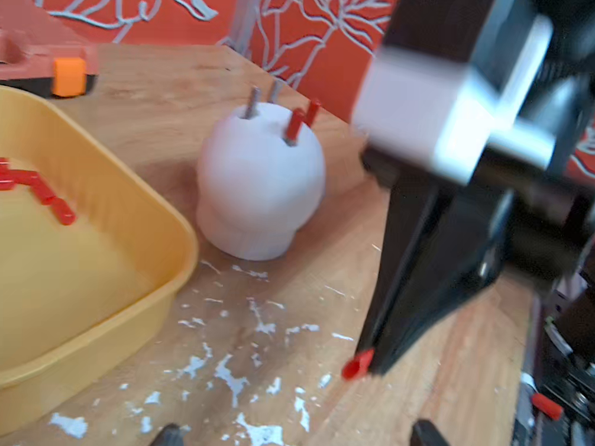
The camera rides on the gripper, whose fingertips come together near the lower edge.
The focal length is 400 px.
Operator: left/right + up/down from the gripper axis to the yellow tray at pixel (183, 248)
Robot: 74 millimetres to the left and 52 millimetres down.
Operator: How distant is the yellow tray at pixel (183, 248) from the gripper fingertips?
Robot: 192 millimetres.
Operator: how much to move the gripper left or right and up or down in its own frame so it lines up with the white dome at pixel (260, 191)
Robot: 26 millimetres to the left and 38 millimetres down.
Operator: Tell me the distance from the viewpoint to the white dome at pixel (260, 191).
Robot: 316 millimetres.
